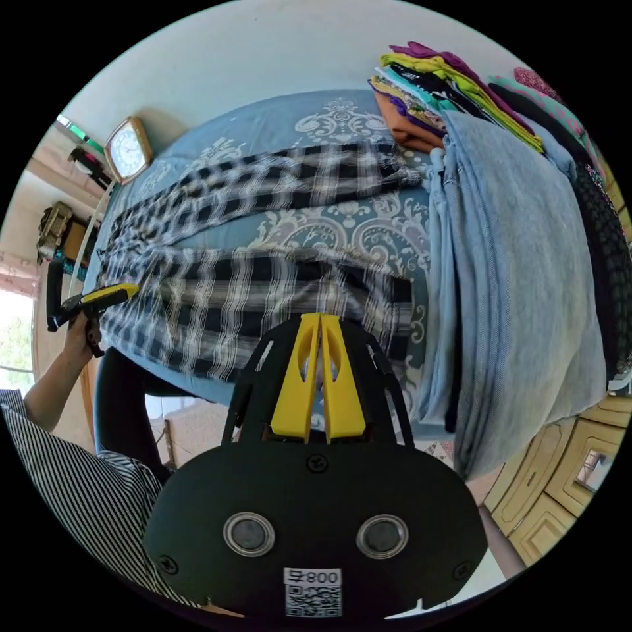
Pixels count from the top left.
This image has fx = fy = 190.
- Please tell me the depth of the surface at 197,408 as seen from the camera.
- about 98.9 cm
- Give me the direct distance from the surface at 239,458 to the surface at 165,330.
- about 42.1 cm
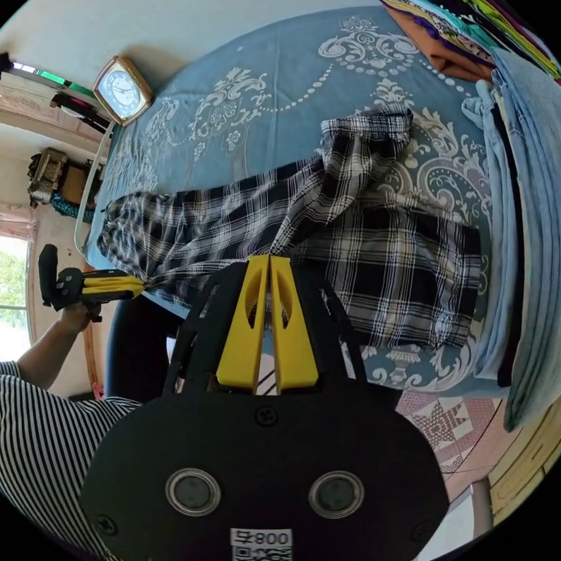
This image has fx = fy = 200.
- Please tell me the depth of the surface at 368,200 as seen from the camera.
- about 26.9 cm
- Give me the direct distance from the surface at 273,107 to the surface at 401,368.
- about 56.7 cm
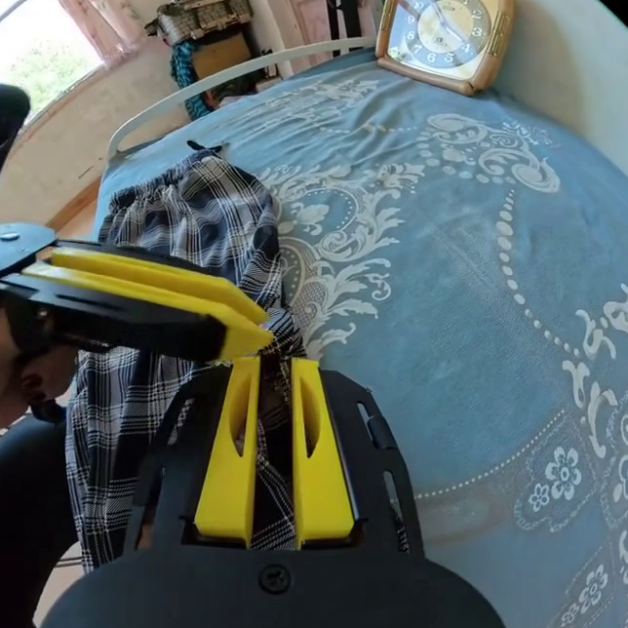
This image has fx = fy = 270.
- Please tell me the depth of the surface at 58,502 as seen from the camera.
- about 17.4 cm
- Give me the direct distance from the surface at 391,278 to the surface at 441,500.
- about 19.3 cm
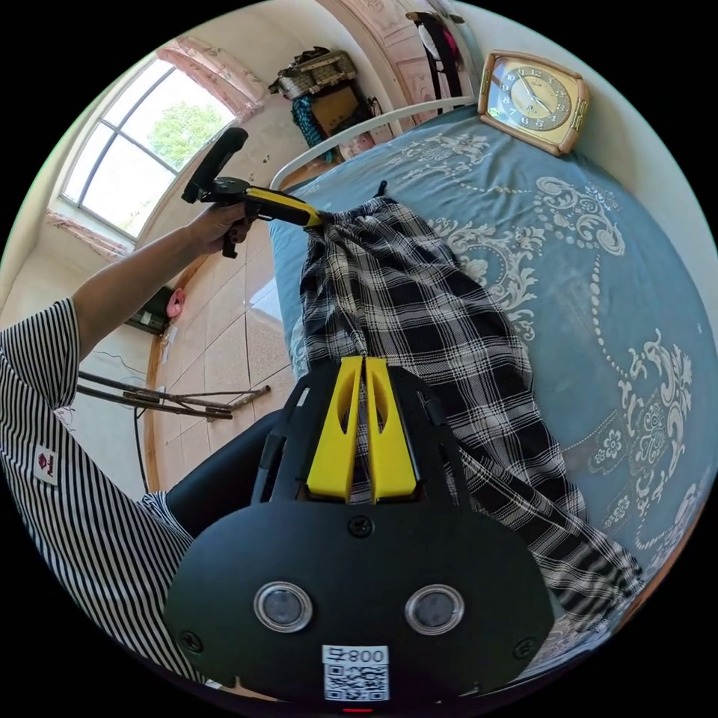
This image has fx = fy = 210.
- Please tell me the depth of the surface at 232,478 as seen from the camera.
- about 29.8 cm
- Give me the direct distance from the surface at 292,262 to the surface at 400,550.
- about 55.6 cm
